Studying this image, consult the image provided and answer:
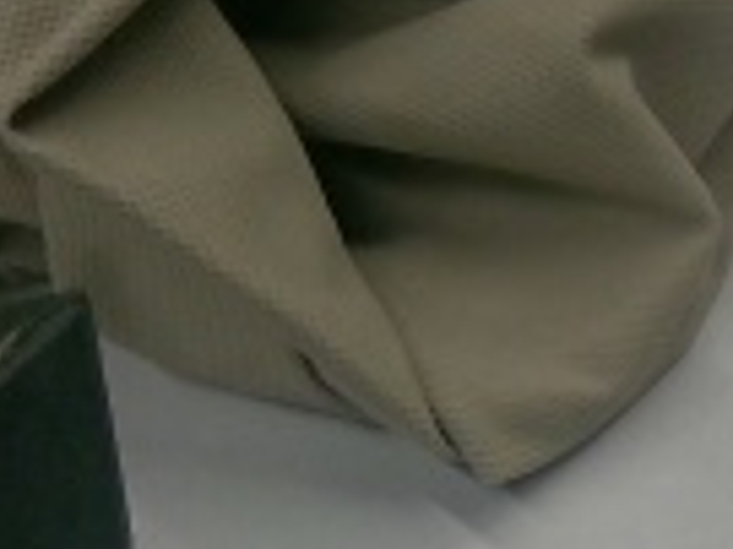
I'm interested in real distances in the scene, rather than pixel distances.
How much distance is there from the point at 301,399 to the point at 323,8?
57 mm

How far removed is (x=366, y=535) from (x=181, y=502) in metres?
0.028

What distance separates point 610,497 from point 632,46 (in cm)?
6.5

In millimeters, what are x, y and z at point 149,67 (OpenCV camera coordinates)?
(-25, -25, 153)

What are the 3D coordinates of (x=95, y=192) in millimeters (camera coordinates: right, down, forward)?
(-30, -9, 145)

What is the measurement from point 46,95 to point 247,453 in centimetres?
6.2

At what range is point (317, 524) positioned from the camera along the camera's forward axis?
171mm

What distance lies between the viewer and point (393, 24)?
17.5cm

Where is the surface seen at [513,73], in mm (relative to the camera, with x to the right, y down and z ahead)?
(21, -28, 165)

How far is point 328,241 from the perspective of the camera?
0.163 m

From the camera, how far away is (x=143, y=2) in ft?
0.508

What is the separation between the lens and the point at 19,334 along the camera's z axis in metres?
0.083

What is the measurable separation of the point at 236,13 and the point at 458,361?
5.9cm

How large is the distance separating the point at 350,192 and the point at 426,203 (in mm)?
13

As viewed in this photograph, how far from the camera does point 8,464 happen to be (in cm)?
7.8

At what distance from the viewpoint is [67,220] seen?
0.164 metres

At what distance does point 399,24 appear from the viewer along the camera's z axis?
0.175m

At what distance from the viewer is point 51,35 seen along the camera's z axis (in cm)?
14.8
